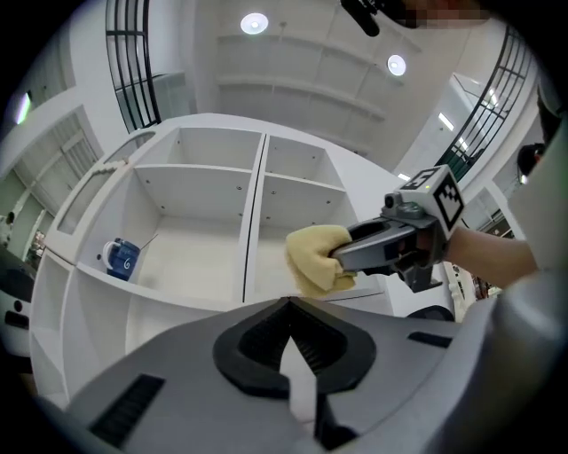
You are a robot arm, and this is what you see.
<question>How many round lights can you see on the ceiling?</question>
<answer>Two round lights</answer>
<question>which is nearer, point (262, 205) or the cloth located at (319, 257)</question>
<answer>cloth located at (319, 257)</answer>
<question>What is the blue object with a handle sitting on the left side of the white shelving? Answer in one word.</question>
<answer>Mug</answer>
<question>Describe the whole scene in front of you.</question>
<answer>A white shelving unit with open compartments stands in a bright room with a high white ceiling and dark-barred windows or railings. A blue mug sits in a compartment on the left, and on the right a person's arm is next to a gripper holding a yellow cloth. Your own grey and black gripper fills the bottom of the view.</answer>
